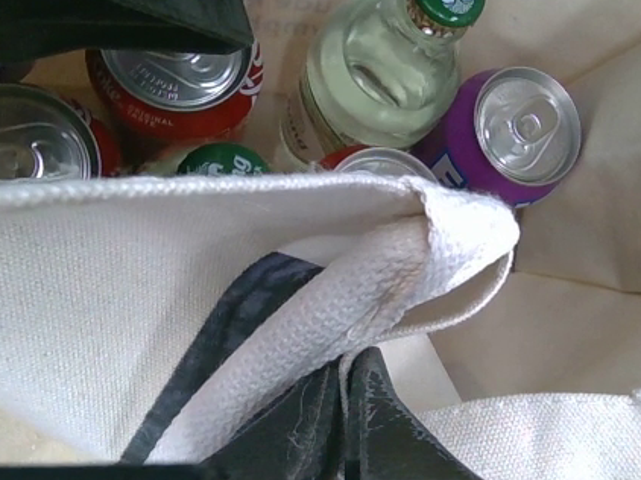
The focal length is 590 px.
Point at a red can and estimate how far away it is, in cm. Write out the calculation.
Pixel: (173, 101)
Opposite edges: (105, 104), (256, 97)
Size in pixels = sqrt((256 - 105)**2 + (104 - 97)**2) = 151 px
Real size ~ 5.5 cm
Depth = focal length * real size / size in pixels = 590 * 5.5 / 151 = 21.5 cm
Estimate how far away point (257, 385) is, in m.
0.116
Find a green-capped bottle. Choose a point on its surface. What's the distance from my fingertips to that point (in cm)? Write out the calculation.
Where the fingertips would meet: at (350, 361), depth ~ 14.8 cm
Green-capped bottle: at (380, 81), depth ~ 23.6 cm
Ahead = object depth - fingertip depth = 23.6 - 14.8 = 8.8 cm
Right of the fingertips ~ 0.7 cm
Down from the fingertips ~ -9.7 cm
Straight-line distance = sqrt(ahead**2 + right**2 + down**2) = sqrt(8.8**2 + 0.7**2 + (-9.7)**2) = 13.1 cm
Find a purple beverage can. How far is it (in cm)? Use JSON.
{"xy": [505, 142], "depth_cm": 26.5}
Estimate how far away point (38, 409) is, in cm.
13.9
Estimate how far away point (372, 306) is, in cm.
11.5
